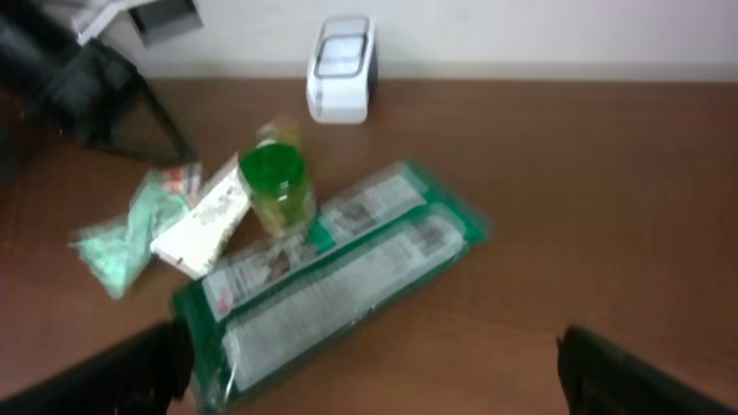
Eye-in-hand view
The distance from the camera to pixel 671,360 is 27.8 centimeters.
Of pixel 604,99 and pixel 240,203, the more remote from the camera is pixel 604,99.
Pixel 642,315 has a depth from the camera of 30.4 centimeters.
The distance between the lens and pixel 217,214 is 41.4 centimeters.
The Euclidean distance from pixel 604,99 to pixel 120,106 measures 57.1 centimeters.
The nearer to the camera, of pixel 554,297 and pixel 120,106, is pixel 120,106.
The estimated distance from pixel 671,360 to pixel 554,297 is 8.8 centimeters.
